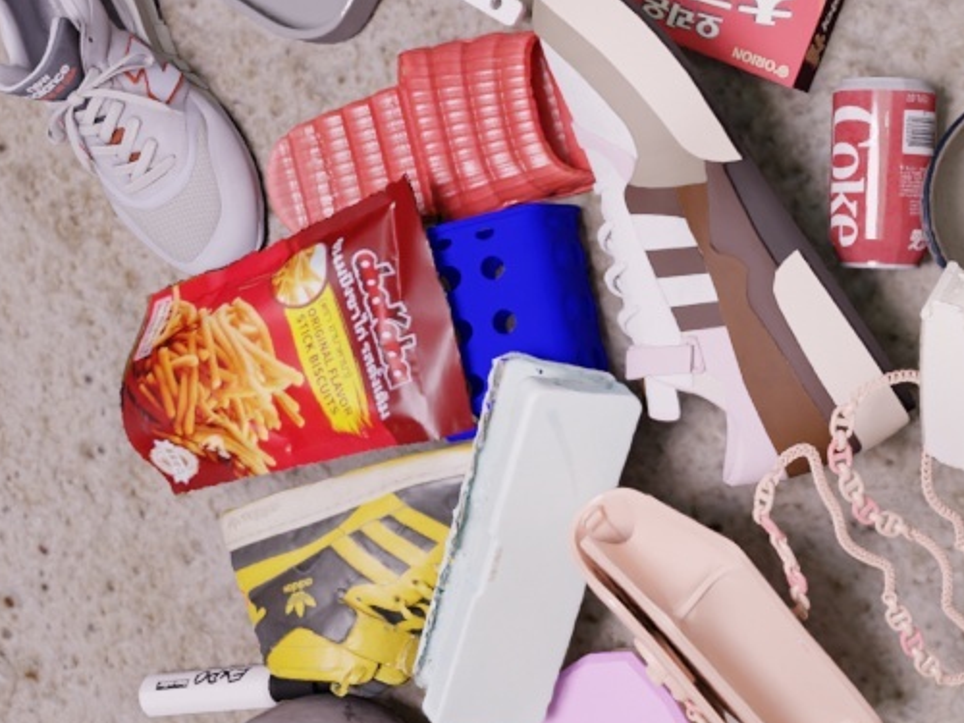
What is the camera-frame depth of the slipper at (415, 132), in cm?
99.2
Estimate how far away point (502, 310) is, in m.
0.921
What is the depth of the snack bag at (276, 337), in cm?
96.5
